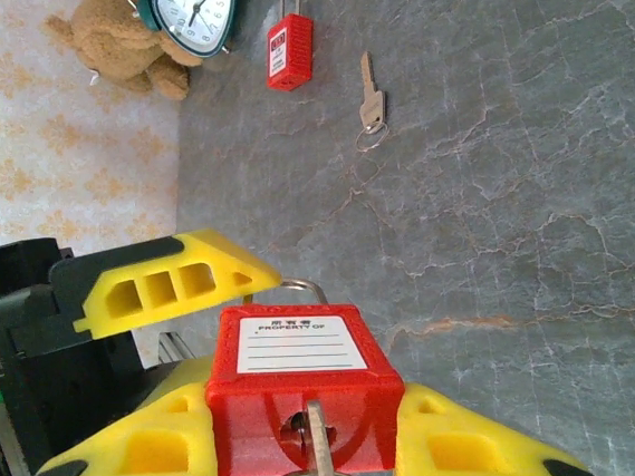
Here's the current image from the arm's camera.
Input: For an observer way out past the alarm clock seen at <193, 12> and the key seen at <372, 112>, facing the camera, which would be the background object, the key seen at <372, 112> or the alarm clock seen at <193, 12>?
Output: the key
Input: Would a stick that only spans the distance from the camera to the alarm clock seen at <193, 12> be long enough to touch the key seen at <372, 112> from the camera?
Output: yes
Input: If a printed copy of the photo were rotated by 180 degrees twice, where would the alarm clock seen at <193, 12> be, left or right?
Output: left
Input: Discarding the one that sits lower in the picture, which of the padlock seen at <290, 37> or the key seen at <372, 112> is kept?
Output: the padlock
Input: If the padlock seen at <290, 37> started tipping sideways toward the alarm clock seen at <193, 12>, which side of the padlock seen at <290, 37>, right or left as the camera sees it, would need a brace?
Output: left
